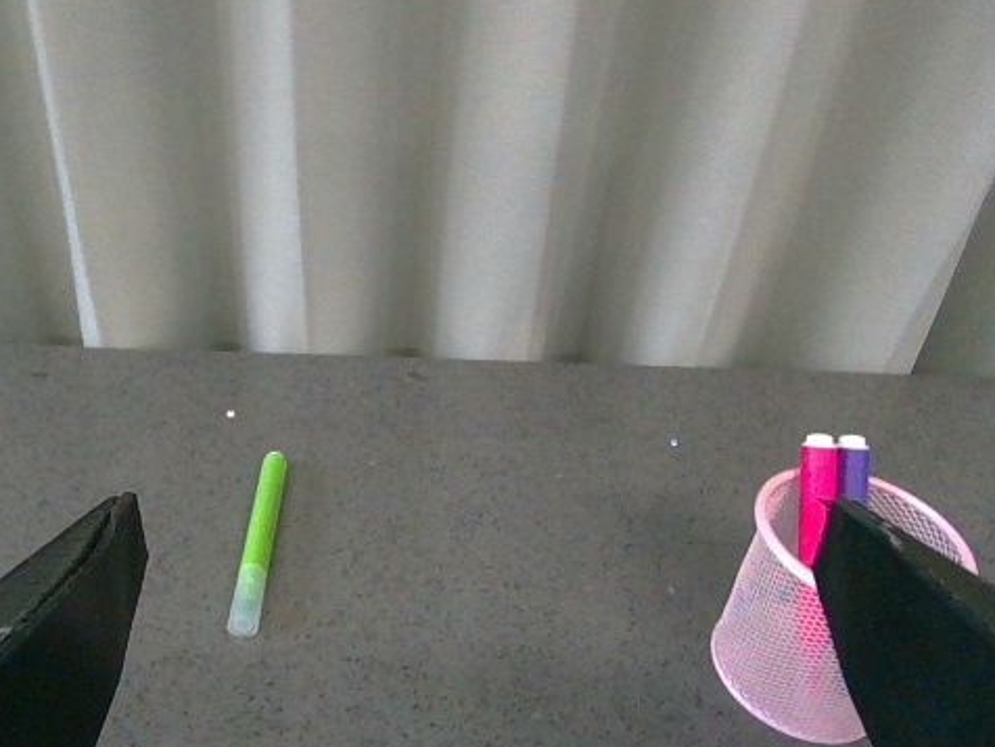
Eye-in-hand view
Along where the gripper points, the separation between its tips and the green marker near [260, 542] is 11 inches.
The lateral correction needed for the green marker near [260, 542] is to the left.
